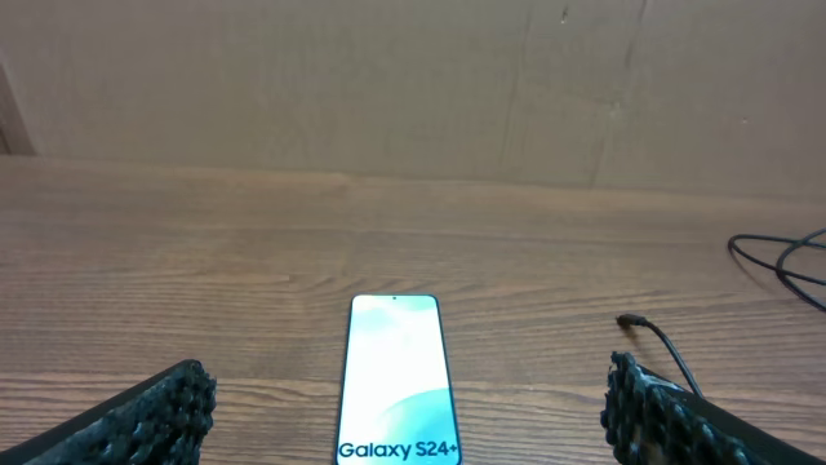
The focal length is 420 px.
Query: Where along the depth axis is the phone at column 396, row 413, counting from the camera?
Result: 10.6 inches
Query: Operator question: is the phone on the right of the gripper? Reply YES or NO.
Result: NO
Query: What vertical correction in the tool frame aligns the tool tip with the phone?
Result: down: 5.9 inches
